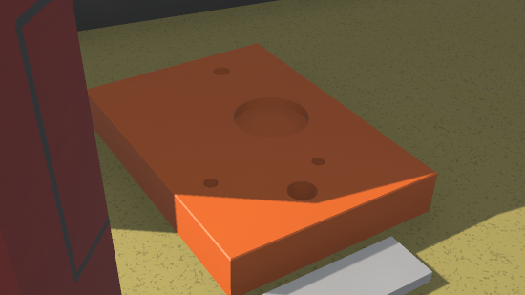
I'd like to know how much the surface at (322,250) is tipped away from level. ~90 deg.
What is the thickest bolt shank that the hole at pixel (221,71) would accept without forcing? ~0.8 centimetres.
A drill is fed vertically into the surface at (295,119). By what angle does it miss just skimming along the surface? ~90 deg.
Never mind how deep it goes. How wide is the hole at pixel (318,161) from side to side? ~0.6 centimetres.
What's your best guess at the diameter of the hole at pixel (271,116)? ~3.4 centimetres.
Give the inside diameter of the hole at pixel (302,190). ~1.2 centimetres.
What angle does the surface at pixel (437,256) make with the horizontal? ~0 deg.
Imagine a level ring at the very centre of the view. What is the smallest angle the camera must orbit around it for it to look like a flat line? ~34 deg.
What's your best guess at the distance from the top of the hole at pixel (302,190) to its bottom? ~0.8 centimetres.
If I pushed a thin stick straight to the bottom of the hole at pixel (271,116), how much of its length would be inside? ~0.5 centimetres.
